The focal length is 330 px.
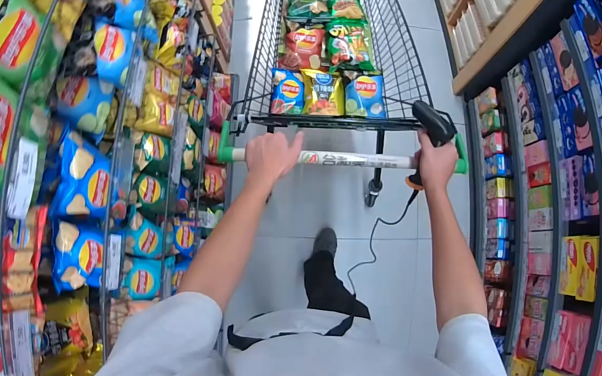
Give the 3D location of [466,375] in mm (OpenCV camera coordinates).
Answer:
(192, 205, 289)

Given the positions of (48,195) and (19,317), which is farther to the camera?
(48,195)

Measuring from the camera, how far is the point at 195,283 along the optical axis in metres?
0.414

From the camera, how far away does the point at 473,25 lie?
139.6 cm

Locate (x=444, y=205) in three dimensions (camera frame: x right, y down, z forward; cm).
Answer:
(25.5, 3.1, 54.0)

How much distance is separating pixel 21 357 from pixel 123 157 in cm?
40.8

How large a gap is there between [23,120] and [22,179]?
0.249ft

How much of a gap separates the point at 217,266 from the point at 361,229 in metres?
1.247

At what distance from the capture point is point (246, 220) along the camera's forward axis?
1.651 feet

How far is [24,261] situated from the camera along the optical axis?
29.3 centimetres

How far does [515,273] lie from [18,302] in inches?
63.94

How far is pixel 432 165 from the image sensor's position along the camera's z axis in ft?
1.856

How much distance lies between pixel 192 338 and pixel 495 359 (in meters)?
0.354

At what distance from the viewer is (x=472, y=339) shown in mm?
330

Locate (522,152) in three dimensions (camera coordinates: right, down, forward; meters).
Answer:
(1.000, -0.151, 1.217)

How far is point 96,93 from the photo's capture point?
1.903 ft

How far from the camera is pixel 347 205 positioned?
160.0 cm

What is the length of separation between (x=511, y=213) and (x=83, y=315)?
5.640 ft

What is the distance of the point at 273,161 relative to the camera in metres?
0.596
